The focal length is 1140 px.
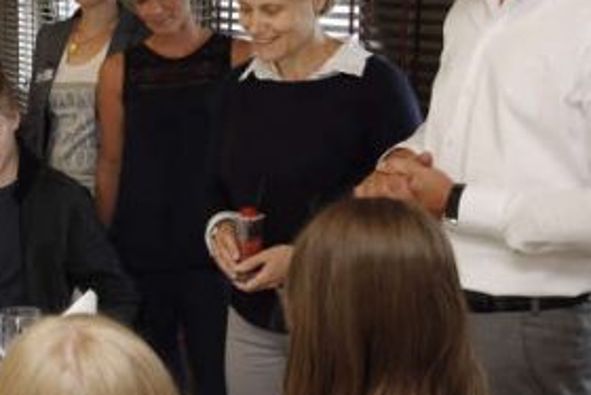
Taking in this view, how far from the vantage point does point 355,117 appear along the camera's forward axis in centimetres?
244

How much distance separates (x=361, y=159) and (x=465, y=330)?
3.51 ft

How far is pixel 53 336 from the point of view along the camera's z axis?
97 cm

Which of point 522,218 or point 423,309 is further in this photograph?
point 522,218

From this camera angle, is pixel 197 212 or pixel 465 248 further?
pixel 197 212

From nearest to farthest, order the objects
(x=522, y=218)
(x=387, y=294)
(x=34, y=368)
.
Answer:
(x=34, y=368) < (x=387, y=294) < (x=522, y=218)

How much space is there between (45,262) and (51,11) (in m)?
4.89

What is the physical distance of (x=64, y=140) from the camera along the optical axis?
3.34 m

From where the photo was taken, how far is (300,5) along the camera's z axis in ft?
7.91

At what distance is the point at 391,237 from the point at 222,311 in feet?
5.45

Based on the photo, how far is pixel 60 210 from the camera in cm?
256

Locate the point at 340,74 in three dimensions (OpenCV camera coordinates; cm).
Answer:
(9, -26, 245)

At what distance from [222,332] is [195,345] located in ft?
0.27

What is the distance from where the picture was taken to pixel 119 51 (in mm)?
3189

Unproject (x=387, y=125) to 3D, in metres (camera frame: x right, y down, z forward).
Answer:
(0.19, -0.15, 2.46)

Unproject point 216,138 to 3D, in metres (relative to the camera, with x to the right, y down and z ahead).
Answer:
(-0.18, -0.13, 2.59)

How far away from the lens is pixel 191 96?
2.99 meters

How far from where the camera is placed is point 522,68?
1.92m

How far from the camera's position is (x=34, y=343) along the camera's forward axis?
0.97 m

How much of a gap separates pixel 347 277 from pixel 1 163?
1.43 m

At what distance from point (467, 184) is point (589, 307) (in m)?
0.33

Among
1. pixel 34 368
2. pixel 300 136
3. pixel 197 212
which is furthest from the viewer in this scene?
pixel 197 212

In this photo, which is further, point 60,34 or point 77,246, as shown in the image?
point 60,34
